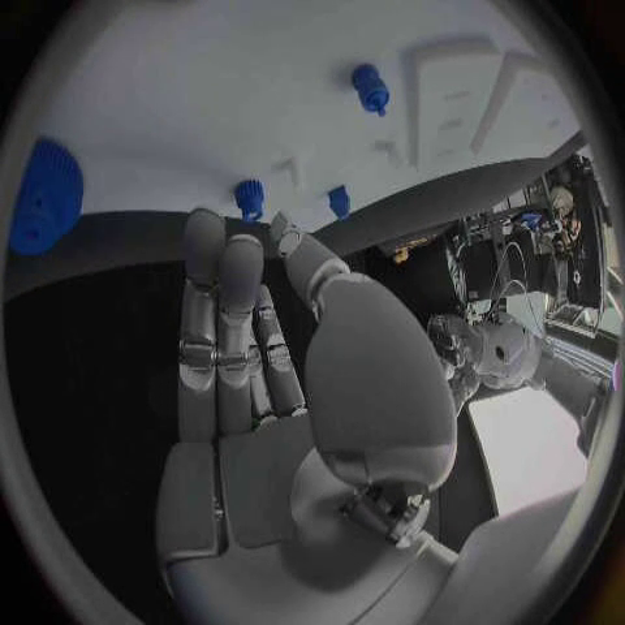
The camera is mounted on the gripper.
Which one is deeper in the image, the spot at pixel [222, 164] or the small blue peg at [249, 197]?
small blue peg at [249, 197]

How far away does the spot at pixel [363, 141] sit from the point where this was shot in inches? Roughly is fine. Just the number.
4

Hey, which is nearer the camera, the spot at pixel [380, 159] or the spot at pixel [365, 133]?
spot at pixel [365, 133]

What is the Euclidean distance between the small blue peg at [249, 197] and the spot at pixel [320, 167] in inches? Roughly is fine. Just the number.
2

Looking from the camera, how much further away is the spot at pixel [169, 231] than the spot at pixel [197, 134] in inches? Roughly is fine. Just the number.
3

